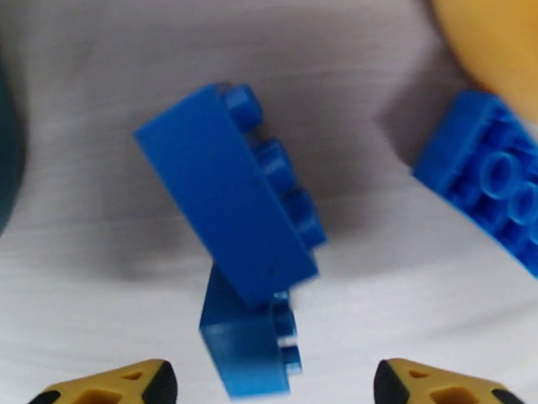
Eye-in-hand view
- Would the NumPy slice img[:, :img.shape[1] // 2] include the part of the yellow bin at 515,33?
= no
- If the wrist turned the camera toward the yellow bin at 515,33, would it be turning right or left?
= right
